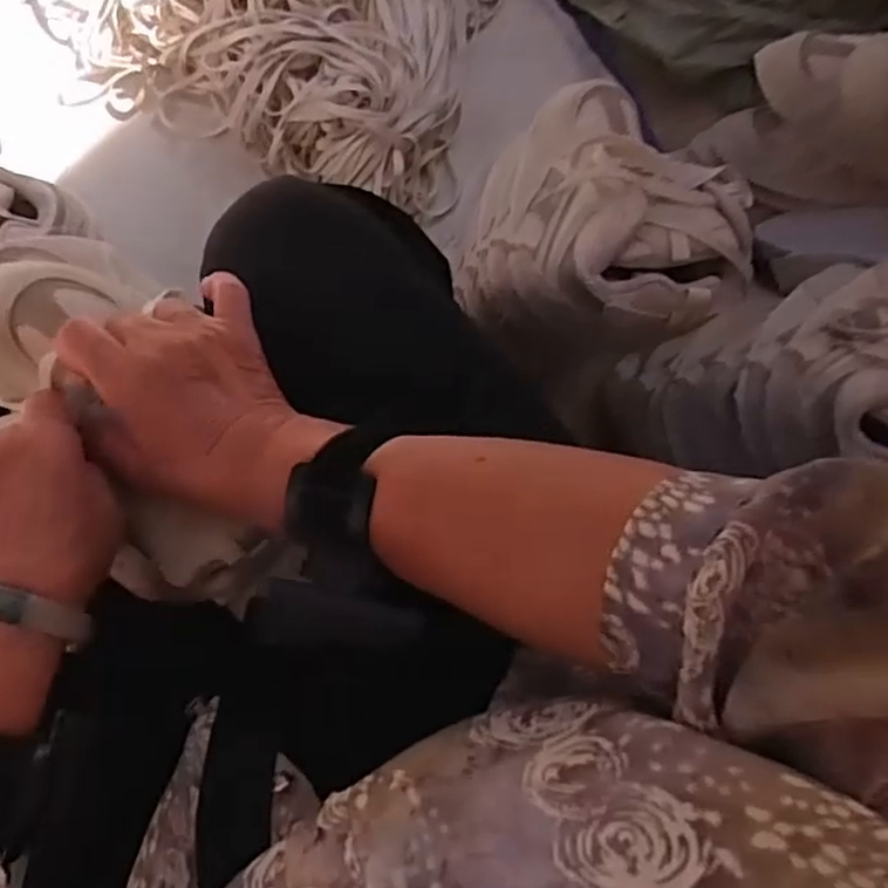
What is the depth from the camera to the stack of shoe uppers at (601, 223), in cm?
54.8
